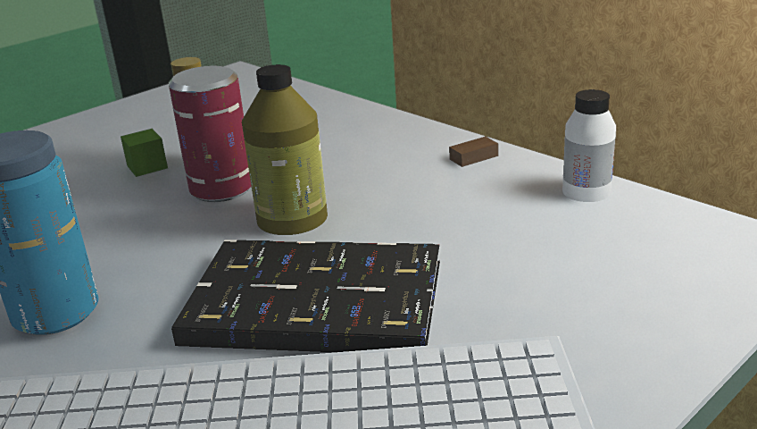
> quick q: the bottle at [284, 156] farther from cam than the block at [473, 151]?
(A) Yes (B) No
B
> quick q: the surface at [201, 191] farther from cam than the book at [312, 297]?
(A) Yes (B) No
A
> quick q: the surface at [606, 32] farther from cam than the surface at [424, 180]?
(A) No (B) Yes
B
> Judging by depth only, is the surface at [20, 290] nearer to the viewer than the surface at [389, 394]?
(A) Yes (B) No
B
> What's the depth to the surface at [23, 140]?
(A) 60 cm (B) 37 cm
A
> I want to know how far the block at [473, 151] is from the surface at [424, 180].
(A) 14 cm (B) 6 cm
B
